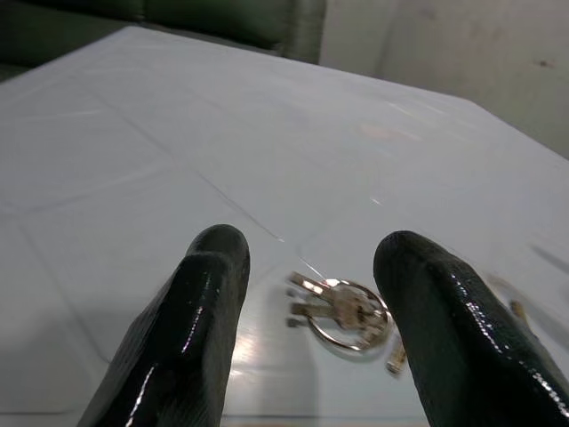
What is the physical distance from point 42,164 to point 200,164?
0.105 metres

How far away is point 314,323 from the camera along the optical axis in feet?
0.573

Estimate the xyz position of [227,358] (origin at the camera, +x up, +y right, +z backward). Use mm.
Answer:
(-32, -13, -78)

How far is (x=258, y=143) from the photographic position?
34.4cm

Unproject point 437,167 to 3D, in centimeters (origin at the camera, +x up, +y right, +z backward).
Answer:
(5.1, 16.9, -40.1)

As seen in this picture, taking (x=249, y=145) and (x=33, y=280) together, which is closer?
(x=33, y=280)

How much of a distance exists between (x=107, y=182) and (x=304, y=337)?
6.43 inches

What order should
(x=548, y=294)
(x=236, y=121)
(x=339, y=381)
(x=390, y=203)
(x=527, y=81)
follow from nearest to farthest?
(x=339, y=381) → (x=548, y=294) → (x=390, y=203) → (x=236, y=121) → (x=527, y=81)

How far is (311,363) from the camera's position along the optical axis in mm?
157

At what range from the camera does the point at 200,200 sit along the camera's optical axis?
0.241 m

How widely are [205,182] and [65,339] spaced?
0.145m

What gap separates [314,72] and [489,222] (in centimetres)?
50.1

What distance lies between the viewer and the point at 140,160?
0.884ft

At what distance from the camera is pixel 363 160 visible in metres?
0.369

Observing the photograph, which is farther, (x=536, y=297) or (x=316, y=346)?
(x=536, y=297)

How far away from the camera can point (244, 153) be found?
1.044ft

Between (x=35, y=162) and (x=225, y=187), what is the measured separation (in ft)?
0.412

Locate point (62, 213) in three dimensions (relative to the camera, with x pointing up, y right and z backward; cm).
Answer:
(-0.1, -12.6, -20.0)

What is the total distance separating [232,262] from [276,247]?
0.446 ft

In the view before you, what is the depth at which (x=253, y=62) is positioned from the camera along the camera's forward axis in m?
0.658

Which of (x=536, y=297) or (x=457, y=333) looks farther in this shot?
(x=536, y=297)

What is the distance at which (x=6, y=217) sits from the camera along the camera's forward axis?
0.189m

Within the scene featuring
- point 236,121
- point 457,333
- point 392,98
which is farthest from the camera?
point 392,98
